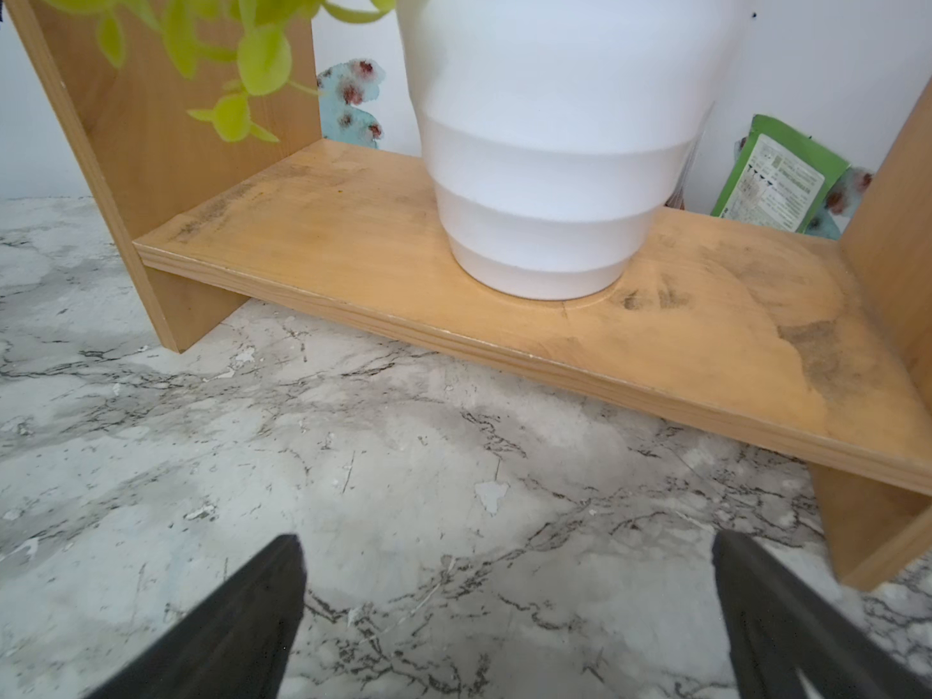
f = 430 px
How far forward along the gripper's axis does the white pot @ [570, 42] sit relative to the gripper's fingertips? 7.1 centimetres
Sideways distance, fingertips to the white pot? 1.8 centimetres right
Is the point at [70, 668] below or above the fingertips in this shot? below
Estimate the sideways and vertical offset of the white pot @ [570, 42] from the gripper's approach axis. 1.8 centimetres right and 9.8 centimetres up
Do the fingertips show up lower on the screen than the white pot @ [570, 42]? yes
